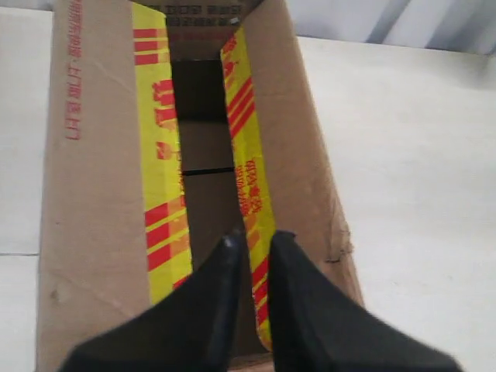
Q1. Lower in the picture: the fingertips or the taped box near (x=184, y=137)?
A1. In the picture, the fingertips appear lower than the taped box near (x=184, y=137).

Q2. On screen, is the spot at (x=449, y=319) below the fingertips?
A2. Yes.

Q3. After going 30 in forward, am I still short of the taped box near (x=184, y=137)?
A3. no

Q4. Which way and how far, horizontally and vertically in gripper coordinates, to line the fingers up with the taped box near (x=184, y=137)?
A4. It's 7.9 cm to the left and 6.1 cm down.

